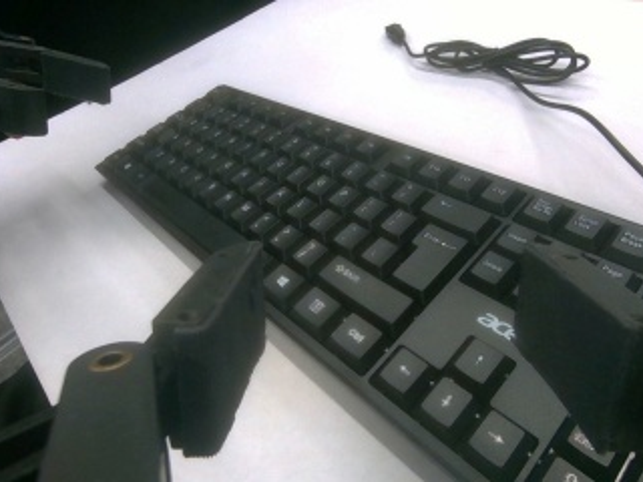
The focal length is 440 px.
how far away is the arrow keys at (x=459, y=386) from the camera in this shot
(Unit: cm)
Answer: roughly 15 cm
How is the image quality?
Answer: The image is a bit soft and grainy, with the white surface looking bright and washed out in places.
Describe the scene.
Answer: A black Acer keyboard lies diagonally on a white surface, with its bundled black cable behind it. Dark gripper fingers reach into view from the lower left and the right, and another dark mechanical part is visible at the upper left.
What's the distance from my viewpoint to the surface at (x=489, y=121) (cm)?
Answer: roughly 28 cm
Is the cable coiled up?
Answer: Yes, most of the cable is gathered into a coil.
